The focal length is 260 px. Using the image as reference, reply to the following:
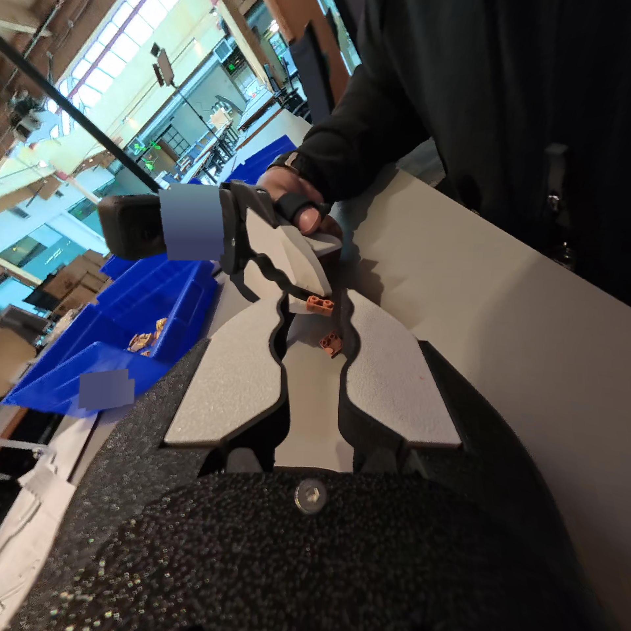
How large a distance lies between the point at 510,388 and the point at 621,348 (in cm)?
4.7

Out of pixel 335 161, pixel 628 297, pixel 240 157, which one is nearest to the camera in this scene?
pixel 628 297

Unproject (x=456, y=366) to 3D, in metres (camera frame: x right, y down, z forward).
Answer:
(0.083, 0.030, 0.156)

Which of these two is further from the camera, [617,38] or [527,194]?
[527,194]

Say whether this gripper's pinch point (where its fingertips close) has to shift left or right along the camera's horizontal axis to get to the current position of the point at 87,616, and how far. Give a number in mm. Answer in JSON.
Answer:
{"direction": "left", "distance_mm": 31}

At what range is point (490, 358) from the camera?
148 millimetres

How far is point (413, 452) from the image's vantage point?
61 millimetres

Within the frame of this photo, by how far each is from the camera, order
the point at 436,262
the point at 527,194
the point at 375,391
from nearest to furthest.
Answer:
the point at 375,391
the point at 527,194
the point at 436,262

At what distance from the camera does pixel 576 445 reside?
4.35 inches

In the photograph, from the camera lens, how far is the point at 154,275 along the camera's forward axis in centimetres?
46.3

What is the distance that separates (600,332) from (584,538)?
0.089 metres

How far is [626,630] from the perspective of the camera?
0.268 feet

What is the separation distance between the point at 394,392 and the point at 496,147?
0.171 m

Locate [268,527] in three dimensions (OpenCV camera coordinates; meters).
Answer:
(-0.008, 0.036, 0.045)

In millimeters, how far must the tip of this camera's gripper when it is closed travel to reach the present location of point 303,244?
47

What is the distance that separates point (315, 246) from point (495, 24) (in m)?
0.137

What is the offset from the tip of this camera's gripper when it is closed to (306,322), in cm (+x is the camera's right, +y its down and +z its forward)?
(-0.8, 1.8, 11.9)

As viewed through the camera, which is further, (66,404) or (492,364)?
(66,404)

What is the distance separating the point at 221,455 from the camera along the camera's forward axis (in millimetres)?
62

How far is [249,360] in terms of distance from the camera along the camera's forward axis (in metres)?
0.084

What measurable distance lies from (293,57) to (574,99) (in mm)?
1173

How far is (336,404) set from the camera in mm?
188

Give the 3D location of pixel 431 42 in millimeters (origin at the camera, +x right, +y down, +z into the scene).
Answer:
(75, -178, 173)

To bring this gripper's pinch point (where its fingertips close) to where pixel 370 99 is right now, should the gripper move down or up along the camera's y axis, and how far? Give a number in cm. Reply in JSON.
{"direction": "up", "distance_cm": 23.4}

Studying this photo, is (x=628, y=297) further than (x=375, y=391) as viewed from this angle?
Yes

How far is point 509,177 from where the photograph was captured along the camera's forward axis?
0.161 m

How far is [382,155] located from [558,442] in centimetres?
33.8
